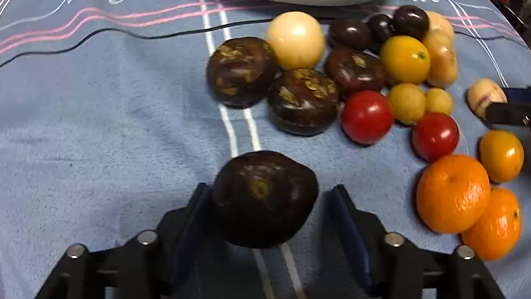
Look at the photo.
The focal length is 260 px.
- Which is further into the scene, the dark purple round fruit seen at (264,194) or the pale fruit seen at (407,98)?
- The pale fruit
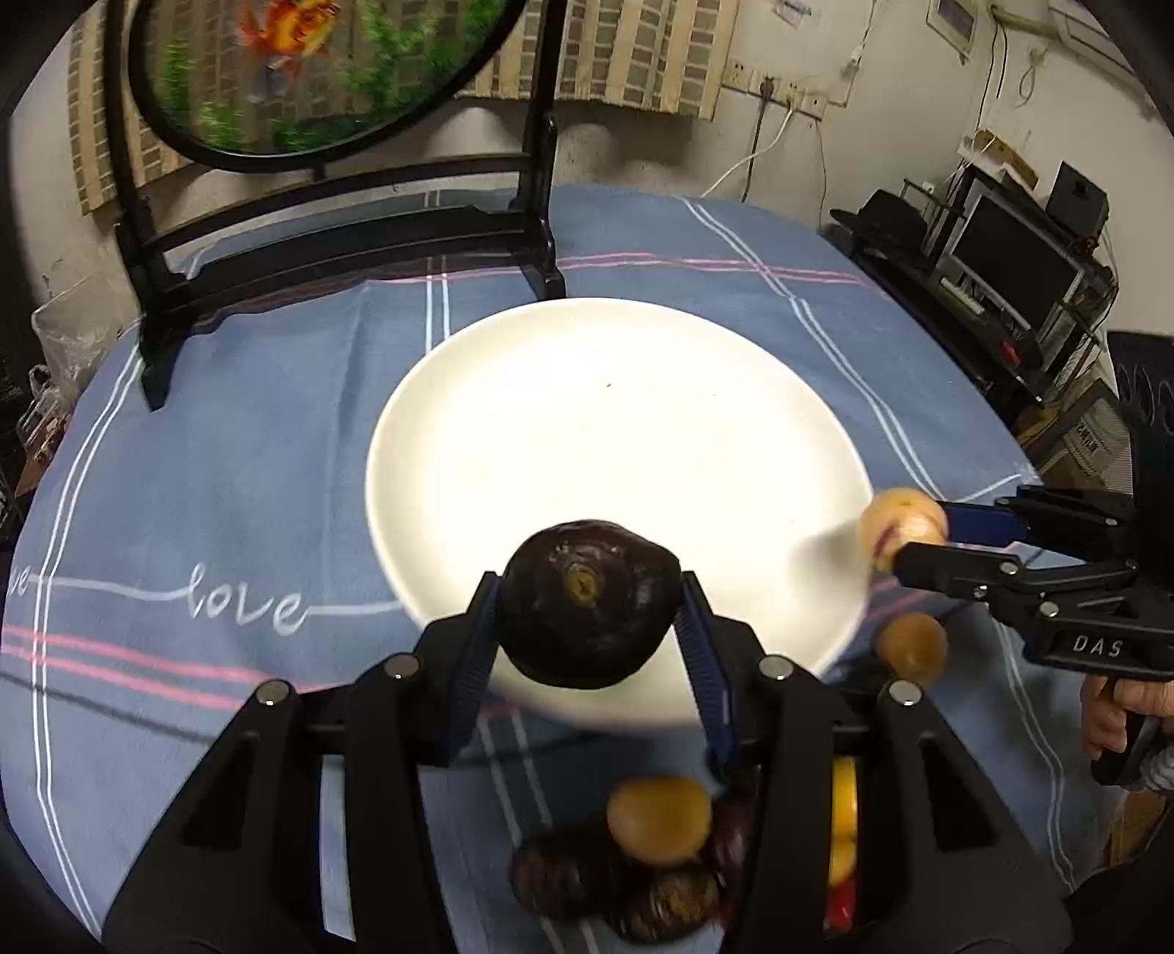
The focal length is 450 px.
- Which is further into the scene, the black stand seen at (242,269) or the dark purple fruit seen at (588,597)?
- The black stand
